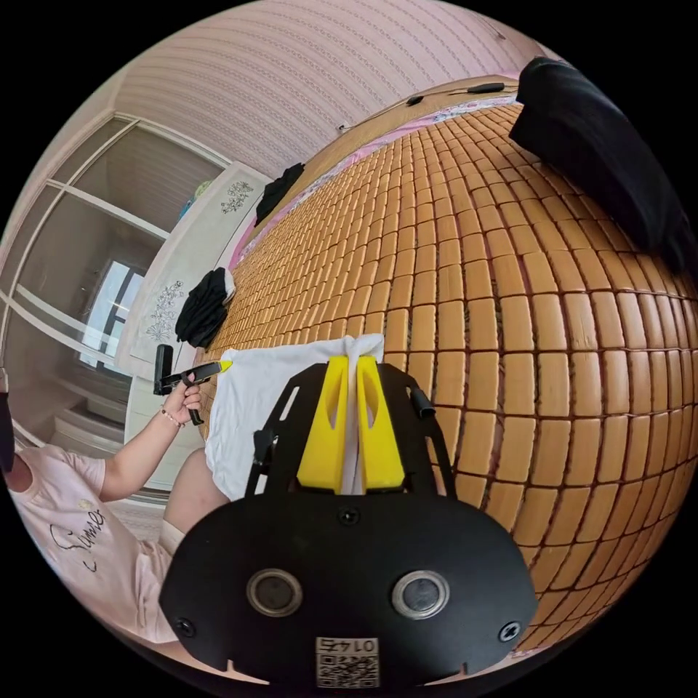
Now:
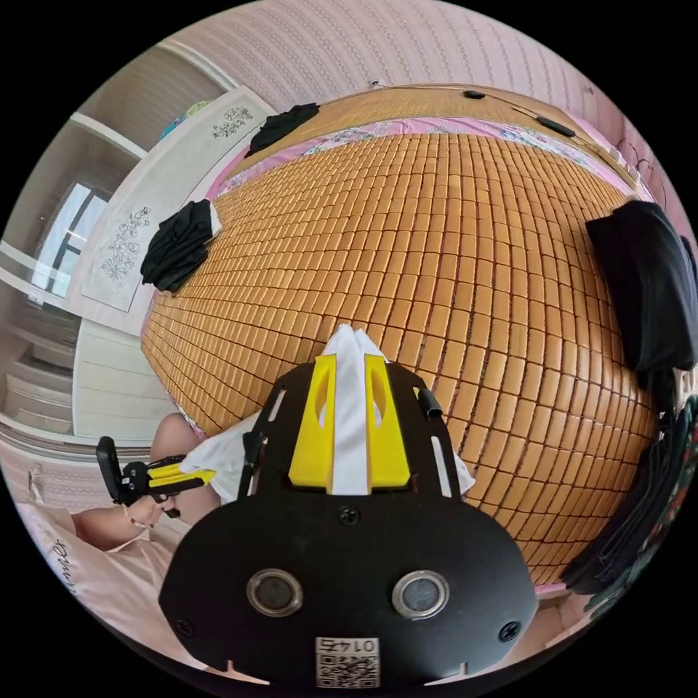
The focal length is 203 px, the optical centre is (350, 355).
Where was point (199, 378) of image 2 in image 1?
hidden
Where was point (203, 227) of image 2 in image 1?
[218, 289]
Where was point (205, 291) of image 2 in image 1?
[224, 341]
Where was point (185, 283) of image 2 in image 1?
[213, 339]
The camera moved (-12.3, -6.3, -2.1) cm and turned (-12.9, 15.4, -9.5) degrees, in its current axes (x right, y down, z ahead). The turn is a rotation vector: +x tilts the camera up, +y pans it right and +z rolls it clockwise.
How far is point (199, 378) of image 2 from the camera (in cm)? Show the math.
In image 1: hidden, so can't triangulate
Depth by eye ≈ 34.9 cm
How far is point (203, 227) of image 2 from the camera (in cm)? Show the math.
In image 1: (218, 289)
Lens distortion: too large to triangulate
Depth by eye ≈ 39.8 cm
